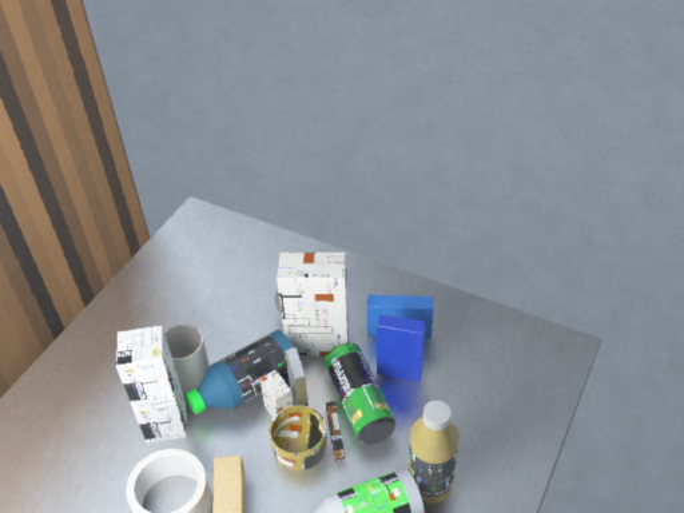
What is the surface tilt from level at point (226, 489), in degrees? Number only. 0
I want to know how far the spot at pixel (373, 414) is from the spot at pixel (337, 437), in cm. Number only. 5.7
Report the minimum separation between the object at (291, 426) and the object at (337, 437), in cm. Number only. 0.6
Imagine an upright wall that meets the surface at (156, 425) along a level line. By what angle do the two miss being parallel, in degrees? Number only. 0
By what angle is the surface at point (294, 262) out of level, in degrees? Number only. 0
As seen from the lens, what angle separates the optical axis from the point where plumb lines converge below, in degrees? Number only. 44
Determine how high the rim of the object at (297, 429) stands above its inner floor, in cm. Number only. 3.7
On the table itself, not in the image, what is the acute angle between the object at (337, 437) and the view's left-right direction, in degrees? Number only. 81
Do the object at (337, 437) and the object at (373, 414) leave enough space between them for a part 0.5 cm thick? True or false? True
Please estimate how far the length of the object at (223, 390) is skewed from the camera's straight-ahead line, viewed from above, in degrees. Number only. 58
